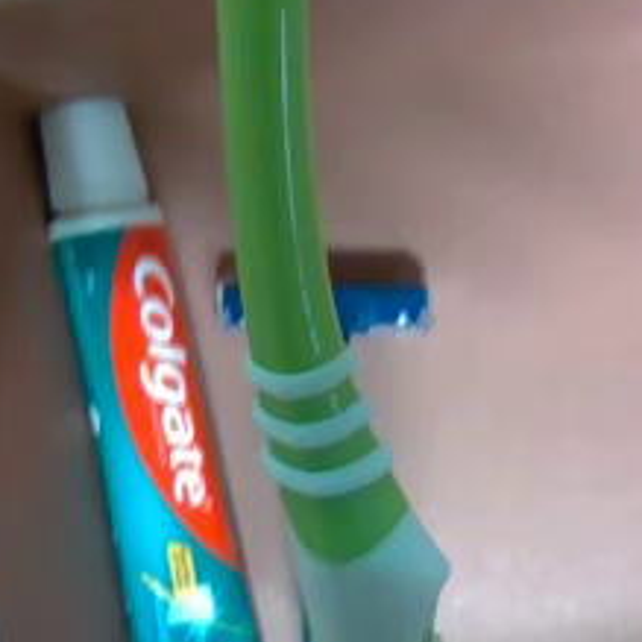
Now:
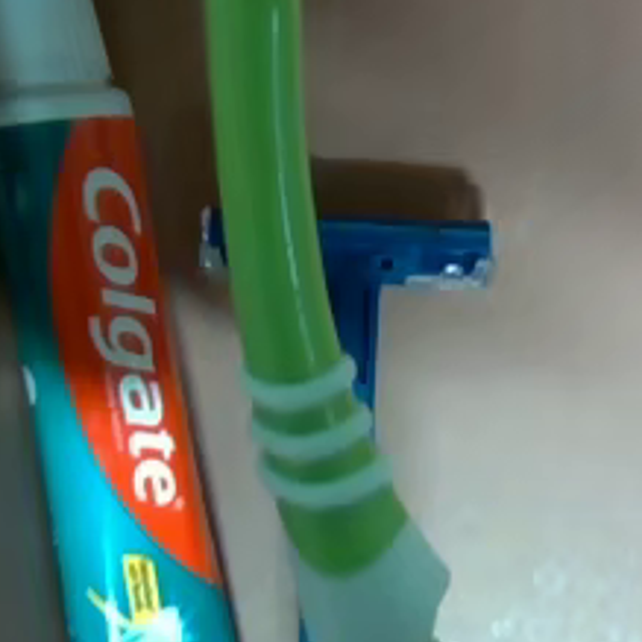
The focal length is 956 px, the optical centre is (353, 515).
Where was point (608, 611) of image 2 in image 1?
[545, 580]
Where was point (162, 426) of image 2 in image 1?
[194, 444]
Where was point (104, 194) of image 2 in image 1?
[148, 277]
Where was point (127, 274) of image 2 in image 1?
[165, 333]
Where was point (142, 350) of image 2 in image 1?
[177, 388]
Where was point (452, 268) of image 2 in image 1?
[402, 318]
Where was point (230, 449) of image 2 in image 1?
[244, 463]
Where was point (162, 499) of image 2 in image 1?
[195, 500]
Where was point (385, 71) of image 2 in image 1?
[344, 181]
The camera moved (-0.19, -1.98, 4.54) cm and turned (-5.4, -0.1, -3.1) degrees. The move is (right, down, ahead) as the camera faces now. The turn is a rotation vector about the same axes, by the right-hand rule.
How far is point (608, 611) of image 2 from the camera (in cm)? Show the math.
In image 1: (545, 580)
Lens distortion: small
Corrected for the turn = (545, 580) rotated by (5.4, 0.1, 3.1) degrees = (545, 500)
Disparity in y = 500 - 611 = -111 px
Pixels from centre = 500 - 515 = -15 px
Depth = (focal length × move down - pixels from centre × move ahead) / disparity = (956 × (-1.98) - (-15) × 4.54) / (-111) = (-1892.88 - (-68.1)) / (-111) = -1824.78 / (-111) = 16.4 cm
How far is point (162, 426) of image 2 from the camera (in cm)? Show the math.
In image 1: (194, 444)
Lens distortion: small
Corrected for the turn = (194, 444) rotated by (5.4, 0.1, 3.1) degrees = (200, 344)
Disparity in y = 344 - 426 = -82 px
Pixels from centre = 344 - 515 = -171 px
Depth = (focal length × move down - pixels from centre × move ahead) / disparity = (956 × (-1.98) - (-171) × 4.54) / (-82) = (-1892.88 - (-776.34)) / (-82) = -1116.54 / (-82) = 13.6 cm
